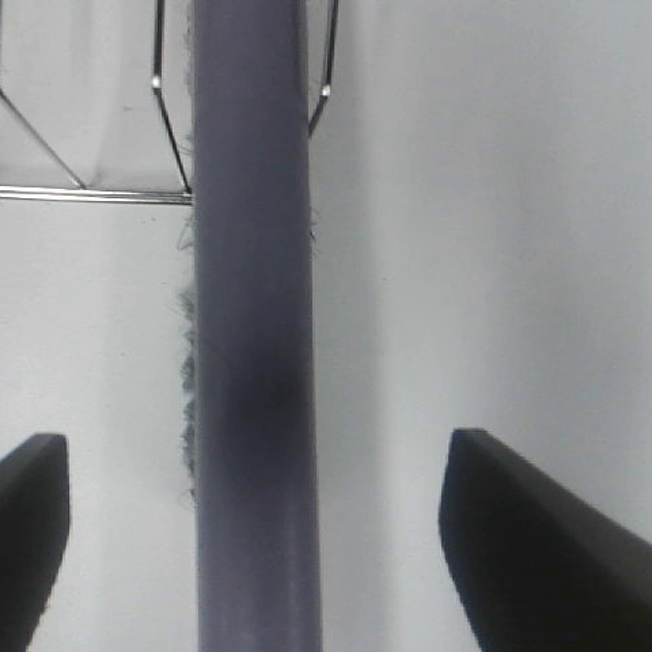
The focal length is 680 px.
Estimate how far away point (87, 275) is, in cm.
27.6
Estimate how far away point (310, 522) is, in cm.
16.8
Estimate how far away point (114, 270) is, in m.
0.276
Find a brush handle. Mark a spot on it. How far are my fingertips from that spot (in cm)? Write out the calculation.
Where the fingertips would meet: pixel (255, 479), depth ≈ 12.0 cm
Brush handle: pixel (258, 564), depth ≈ 16.1 cm
Ahead = object depth - fingertip depth = 16.1 - 12.0 = 4.1 cm
Right of the fingertips ≈ 0.1 cm
Down from the fingertips ≈ 3.0 cm
Distance = sqrt(ahead^2 + right^2 + down^2) = sqrt(4.1^2 + 0.1^2 + 3.0^2) = 5.1 cm
